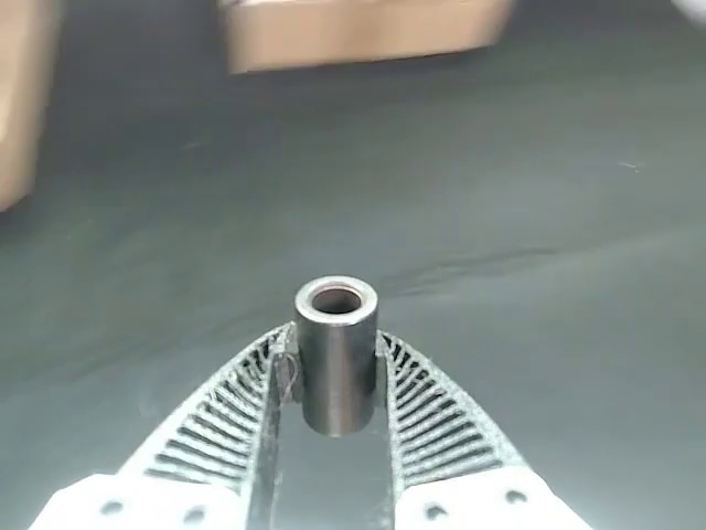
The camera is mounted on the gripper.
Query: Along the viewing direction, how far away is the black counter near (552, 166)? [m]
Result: Roughly 0.350 metres from the viewpoint.
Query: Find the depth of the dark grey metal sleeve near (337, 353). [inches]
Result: 4.7 inches.
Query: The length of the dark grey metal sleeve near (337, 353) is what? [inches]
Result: around 1.7 inches
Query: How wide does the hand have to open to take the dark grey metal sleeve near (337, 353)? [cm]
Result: Probably around 1.9 centimetres.
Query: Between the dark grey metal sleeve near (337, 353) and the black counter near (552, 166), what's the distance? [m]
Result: They're about 0.284 metres apart.
